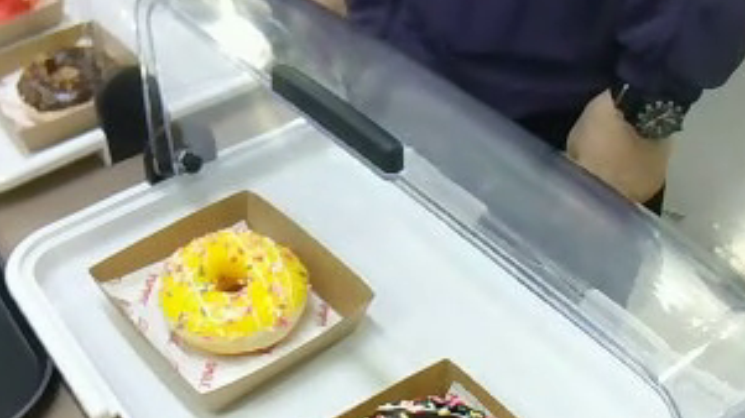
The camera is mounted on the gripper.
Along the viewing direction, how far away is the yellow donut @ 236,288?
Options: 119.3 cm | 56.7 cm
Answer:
56.7 cm
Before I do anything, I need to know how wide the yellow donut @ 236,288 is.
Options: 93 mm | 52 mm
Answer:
93 mm
